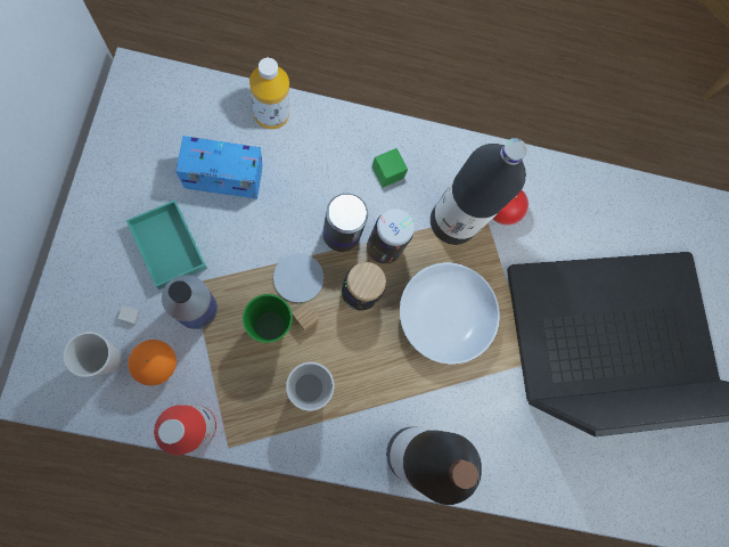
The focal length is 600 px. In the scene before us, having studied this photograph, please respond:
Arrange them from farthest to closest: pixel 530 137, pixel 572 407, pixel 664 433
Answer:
pixel 530 137
pixel 664 433
pixel 572 407

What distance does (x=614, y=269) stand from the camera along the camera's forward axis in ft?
3.549

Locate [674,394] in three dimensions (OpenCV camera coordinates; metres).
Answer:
(0.501, 0.196, 0.968)

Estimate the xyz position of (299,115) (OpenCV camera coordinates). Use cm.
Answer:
(-11.9, -28.7, 108.9)

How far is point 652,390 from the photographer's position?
39.91 inches

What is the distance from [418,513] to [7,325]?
3.636ft

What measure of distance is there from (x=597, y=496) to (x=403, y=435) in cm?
36.6

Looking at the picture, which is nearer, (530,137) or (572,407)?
(572,407)

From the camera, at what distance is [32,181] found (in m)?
0.945

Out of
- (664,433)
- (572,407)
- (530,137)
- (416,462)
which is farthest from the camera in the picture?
(530,137)

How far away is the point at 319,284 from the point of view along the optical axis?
102.1 centimetres

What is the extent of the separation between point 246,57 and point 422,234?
42.08 inches

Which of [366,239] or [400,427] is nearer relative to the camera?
[400,427]

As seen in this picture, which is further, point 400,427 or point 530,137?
point 530,137

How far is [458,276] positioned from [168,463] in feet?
3.212

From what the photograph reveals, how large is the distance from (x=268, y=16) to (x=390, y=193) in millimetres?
1084

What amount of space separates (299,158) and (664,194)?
2.274ft

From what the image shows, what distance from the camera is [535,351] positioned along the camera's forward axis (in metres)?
1.032

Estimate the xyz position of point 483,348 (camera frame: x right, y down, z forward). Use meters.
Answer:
(0.198, 0.124, 0.997)

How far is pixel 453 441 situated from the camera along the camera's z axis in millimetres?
746

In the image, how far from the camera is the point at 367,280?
938 mm

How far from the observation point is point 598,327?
1.053 meters

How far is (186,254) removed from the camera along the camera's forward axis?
1008 mm
